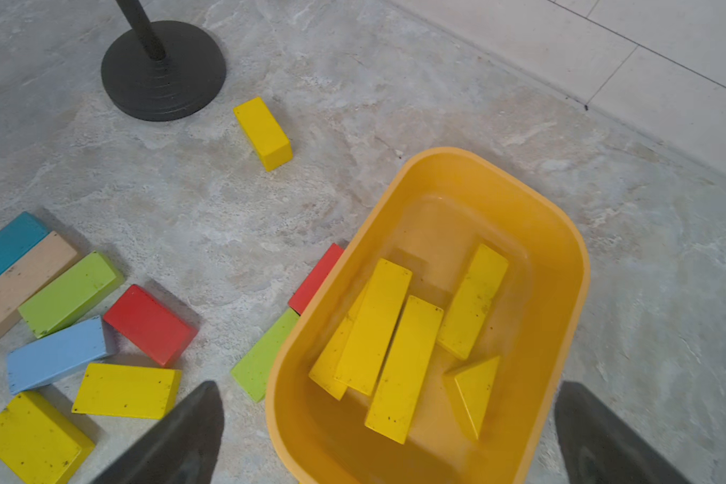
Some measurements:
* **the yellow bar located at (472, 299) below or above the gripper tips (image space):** above
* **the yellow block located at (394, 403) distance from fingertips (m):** 0.18
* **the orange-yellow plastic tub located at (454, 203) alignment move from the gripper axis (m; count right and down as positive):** [0.06, 0.08]
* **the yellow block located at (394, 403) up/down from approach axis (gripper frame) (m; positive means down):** 0.15
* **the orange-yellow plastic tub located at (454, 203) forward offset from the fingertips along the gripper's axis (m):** 0.25
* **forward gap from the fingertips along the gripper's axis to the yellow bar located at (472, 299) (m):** 0.17
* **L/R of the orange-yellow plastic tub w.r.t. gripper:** right
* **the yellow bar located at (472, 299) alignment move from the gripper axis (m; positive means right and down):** [0.07, 0.12]
